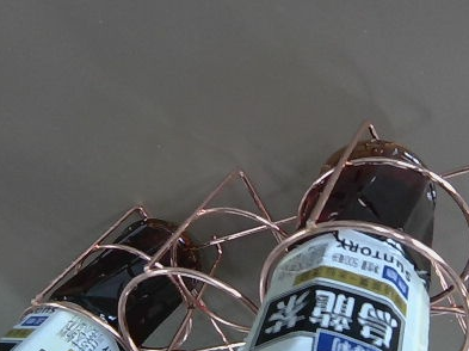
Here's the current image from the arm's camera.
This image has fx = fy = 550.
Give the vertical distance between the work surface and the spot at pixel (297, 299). It's 6.4 inches up.
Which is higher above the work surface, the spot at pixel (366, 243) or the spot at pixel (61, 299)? The spot at pixel (366, 243) is higher.
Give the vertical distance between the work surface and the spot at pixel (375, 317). It's 6.6 inches up.
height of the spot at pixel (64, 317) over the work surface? It's 4.5 inches up.
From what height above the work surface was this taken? It's 11.6 inches up.
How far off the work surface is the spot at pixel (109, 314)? Its height is 3.9 inches.
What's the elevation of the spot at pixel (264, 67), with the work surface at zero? It's 0.0 inches up.
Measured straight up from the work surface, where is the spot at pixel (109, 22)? It's 0.0 inches up.
